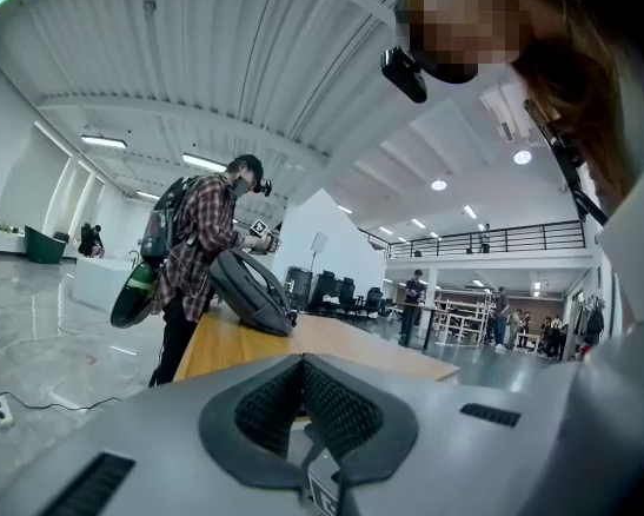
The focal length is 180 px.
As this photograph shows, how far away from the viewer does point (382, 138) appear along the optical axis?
1.785 metres

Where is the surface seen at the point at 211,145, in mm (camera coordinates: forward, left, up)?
(2478, 1867, 2007)

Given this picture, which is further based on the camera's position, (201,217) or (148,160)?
(148,160)

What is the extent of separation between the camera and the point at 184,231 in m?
0.668

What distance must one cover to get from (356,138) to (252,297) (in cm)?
223.8

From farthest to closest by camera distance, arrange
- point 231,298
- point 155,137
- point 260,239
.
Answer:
point 155,137, point 260,239, point 231,298

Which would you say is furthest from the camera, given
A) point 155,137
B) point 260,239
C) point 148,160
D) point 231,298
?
point 148,160

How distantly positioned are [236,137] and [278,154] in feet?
2.422

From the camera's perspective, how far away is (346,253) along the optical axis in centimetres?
519.8

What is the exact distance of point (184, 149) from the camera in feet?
8.256

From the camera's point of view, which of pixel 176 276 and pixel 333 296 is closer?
pixel 176 276

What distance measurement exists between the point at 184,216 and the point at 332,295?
3768mm

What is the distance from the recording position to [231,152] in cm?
267.8

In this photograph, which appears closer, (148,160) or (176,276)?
(176,276)

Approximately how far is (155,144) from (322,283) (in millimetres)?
4661

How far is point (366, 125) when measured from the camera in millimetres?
1812

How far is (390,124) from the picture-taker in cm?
159.1

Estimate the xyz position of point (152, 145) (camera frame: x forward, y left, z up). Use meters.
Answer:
(2.285, 3.262, 2.327)

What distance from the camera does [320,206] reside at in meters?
4.736

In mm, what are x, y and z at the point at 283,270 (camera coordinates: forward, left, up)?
(3832, 852, -270)

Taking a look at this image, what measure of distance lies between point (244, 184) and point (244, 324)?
2.357 ft

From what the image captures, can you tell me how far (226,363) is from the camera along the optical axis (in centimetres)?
33.5

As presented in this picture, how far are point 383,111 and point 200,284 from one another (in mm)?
2258
